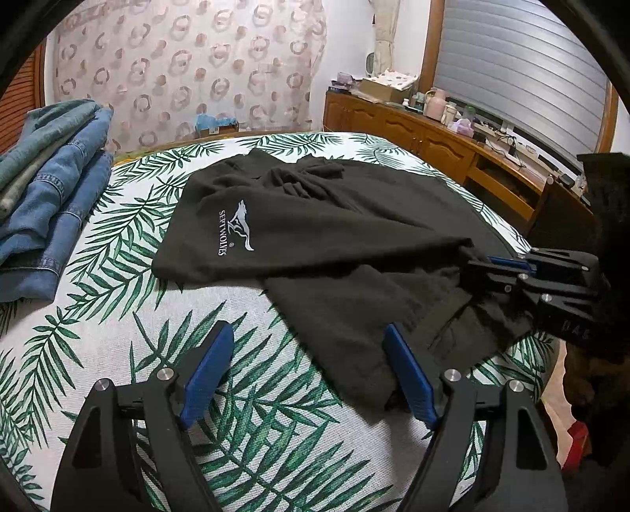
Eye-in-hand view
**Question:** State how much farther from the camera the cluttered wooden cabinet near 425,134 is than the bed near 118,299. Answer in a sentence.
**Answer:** The offset in depth of the cluttered wooden cabinet near 425,134 relative to the bed near 118,299 is 101.5 cm.

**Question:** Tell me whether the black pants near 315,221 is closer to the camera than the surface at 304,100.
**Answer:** Yes.

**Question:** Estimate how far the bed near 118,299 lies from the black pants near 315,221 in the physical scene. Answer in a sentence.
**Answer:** Measured in 3D, the distance from the black pants near 315,221 to the bed near 118,299 is 13.7 cm.

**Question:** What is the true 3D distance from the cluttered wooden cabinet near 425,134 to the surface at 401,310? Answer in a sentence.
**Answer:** The cluttered wooden cabinet near 425,134 and the surface at 401,310 sit about 141.1 cm from each other.

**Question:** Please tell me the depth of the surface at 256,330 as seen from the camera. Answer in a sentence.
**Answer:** The distance from the camera to the surface at 256,330 is 11.8 cm.

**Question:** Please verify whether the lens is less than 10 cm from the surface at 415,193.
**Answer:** No.

